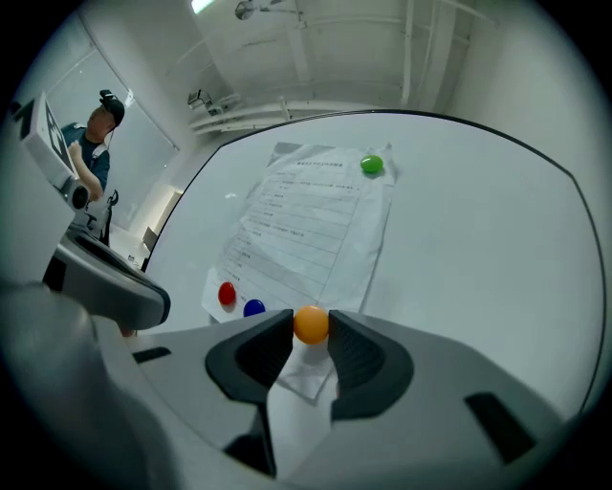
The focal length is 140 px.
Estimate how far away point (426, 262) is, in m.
0.108
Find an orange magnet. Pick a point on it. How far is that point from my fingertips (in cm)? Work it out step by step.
Where the fingertips would meet: pixel (300, 310), depth ~ 10.7 cm
Orange magnet: pixel (312, 324), depth ~ 9.4 cm
Ahead = object depth - fingertip depth = 9.4 - 10.7 = -1.3 cm
Right of the fingertips ~ 0.9 cm
Down from the fingertips ~ 0.5 cm
Straight-line distance = sqrt(ahead**2 + right**2 + down**2) = sqrt((-1.3)**2 + 0.9**2 + 0.5**2) = 1.7 cm
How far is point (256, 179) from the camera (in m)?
0.254
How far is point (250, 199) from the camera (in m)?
0.225
